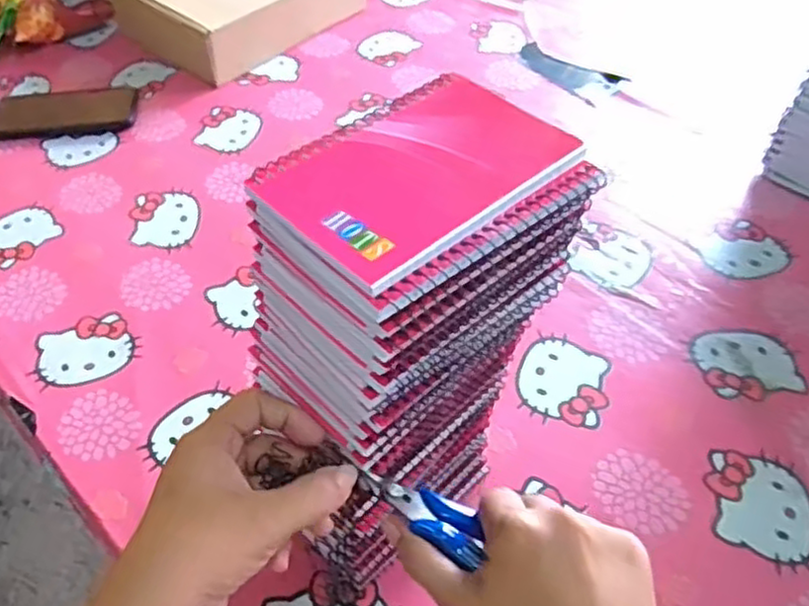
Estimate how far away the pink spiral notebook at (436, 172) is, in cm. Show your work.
Endpoints: (247, 185), (584, 151)
Actual size ~ 14.6 cm
Size in the image = sqrt((584 - 247)**2 + (185 - 151)**2) = 339 px
Focal length ~ 710 px
Depth = focal length * actual size / size in the image = 710 * 14.6 / 339 = 30.6 cm
